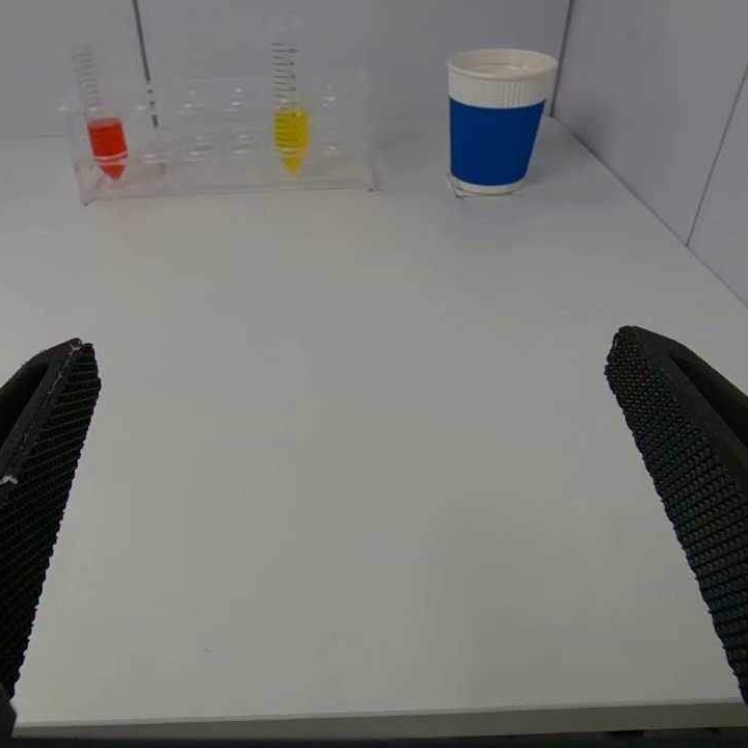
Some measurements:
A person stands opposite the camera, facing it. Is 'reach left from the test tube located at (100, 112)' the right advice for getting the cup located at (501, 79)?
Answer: yes
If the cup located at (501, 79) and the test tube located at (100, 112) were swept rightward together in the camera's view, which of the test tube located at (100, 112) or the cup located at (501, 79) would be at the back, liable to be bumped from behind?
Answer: the test tube
